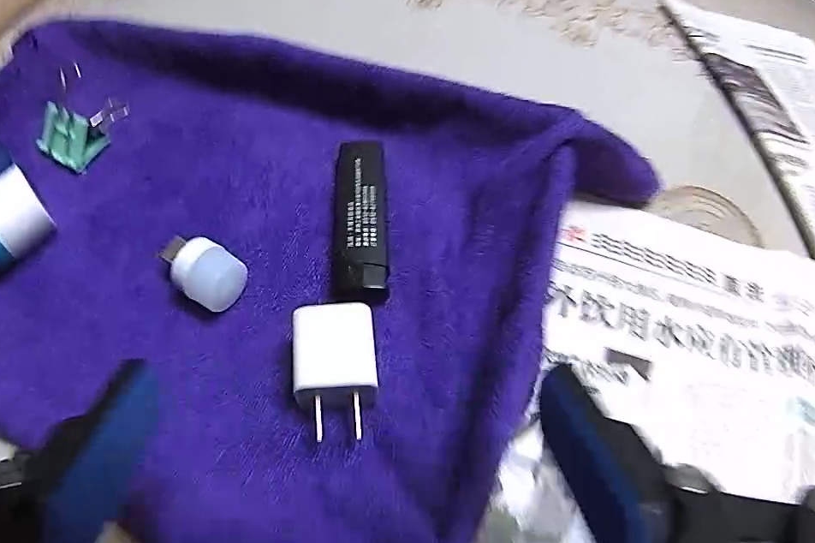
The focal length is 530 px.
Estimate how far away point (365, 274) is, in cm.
19.8
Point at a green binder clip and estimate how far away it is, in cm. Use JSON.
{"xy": [72, 134], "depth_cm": 25.1}
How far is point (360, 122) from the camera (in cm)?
25.8
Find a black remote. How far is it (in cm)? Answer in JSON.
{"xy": [360, 220], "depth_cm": 21.3}
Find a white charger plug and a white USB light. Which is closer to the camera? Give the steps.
White charger plug: pixel (335, 359), depth ~ 16.2 cm
White USB light: pixel (209, 273), depth ~ 19.0 cm
Comparison: 16.2 < 19.0
Closer: white charger plug
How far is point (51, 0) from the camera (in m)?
0.407
